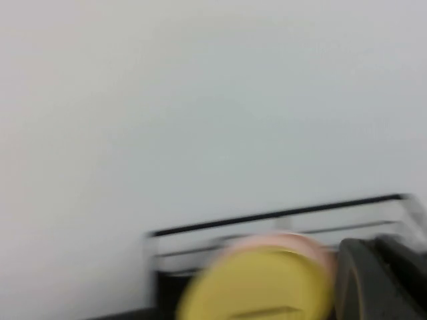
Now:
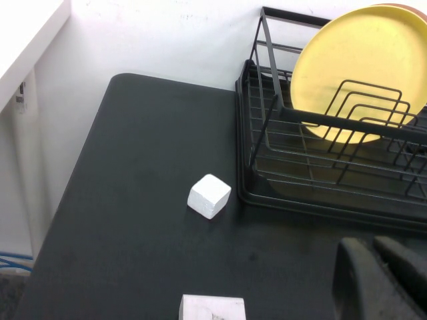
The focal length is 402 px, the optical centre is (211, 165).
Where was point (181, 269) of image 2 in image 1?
out of view
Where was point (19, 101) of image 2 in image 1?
out of view
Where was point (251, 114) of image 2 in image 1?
out of view
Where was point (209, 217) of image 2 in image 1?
out of view
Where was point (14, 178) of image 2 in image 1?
out of view
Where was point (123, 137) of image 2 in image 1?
out of view
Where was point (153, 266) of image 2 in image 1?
out of view
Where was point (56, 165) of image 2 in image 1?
out of view
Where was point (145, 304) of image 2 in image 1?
out of view
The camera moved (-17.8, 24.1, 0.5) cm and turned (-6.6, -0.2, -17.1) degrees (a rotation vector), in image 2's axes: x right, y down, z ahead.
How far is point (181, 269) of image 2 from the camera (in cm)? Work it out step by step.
Same point in image 1: out of view, so can't triangulate
Depth by eye ≈ 40.2 cm
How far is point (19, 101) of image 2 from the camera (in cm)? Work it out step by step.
Same point in image 1: out of view, so can't triangulate
Depth by eye ≈ 68.1 cm
